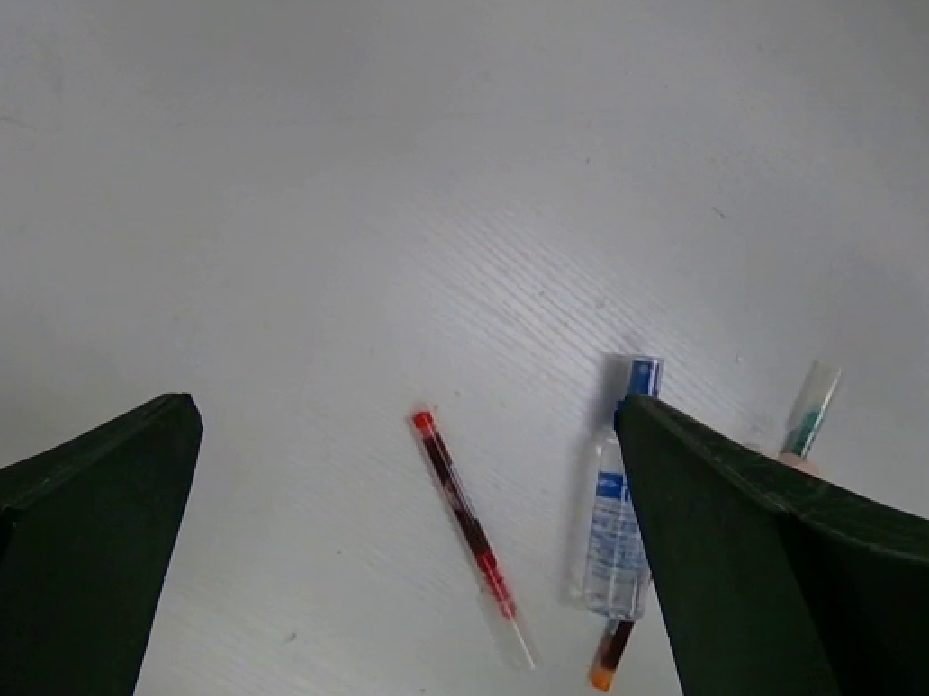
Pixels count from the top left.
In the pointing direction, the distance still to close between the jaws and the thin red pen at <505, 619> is 29 mm.
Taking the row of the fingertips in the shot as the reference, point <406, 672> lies below it.
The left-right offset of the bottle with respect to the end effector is 96 mm to the right.
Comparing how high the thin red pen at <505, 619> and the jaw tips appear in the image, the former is lower.
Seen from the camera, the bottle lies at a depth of 347 mm.
